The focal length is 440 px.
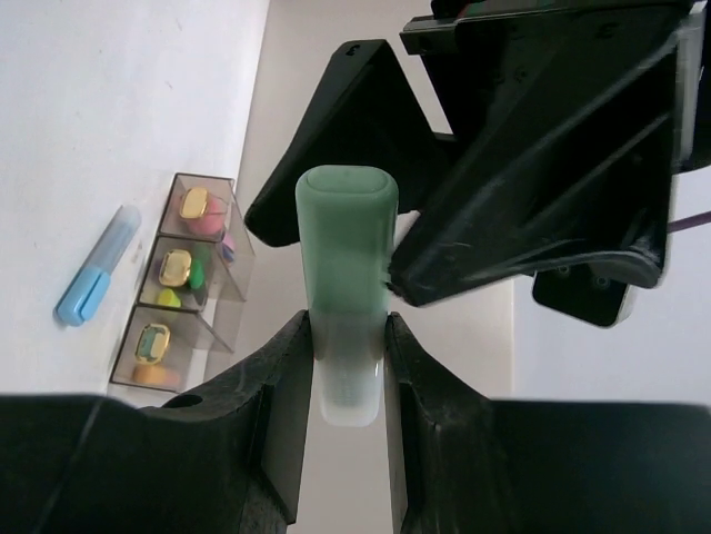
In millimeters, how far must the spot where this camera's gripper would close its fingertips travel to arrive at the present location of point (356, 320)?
16

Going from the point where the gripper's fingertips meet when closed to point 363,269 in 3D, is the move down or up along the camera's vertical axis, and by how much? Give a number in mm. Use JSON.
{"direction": "up", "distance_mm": 17}

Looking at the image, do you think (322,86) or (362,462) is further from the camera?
(362,462)

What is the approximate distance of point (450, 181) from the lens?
96mm

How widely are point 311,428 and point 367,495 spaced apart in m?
0.14

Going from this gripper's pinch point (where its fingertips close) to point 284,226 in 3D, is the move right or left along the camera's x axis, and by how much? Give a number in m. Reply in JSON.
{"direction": "left", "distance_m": 0.019}

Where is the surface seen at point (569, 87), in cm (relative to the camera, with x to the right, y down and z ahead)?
(4.6, -4.0, 9.7)

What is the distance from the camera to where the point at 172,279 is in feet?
1.43

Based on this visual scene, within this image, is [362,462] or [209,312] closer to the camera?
[209,312]

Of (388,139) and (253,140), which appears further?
(253,140)

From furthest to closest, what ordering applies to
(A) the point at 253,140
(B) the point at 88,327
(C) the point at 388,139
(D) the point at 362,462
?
1. (A) the point at 253,140
2. (D) the point at 362,462
3. (B) the point at 88,327
4. (C) the point at 388,139

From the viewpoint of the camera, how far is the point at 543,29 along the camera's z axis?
118mm

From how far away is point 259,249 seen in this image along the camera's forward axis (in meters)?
0.75

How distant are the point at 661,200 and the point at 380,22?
0.82m

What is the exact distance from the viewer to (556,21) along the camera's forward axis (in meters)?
0.11

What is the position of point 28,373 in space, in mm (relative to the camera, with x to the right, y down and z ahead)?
(-227, 74, 290)

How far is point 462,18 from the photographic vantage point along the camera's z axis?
136 mm

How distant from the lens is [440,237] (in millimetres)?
94

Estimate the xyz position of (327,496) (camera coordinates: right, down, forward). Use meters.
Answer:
(-0.062, 0.375, 0.697)

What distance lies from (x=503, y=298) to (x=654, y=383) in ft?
1.13

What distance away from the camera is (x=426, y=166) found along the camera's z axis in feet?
0.57

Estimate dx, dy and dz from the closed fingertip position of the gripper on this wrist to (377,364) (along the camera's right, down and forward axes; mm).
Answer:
(10, 16, 2)

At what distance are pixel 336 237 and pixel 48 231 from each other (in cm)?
27.4

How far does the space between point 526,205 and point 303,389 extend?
7.5cm

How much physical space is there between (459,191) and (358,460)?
69.8cm

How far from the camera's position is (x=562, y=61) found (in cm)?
10.0

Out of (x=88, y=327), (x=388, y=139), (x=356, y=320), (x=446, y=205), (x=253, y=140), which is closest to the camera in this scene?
(x=446, y=205)
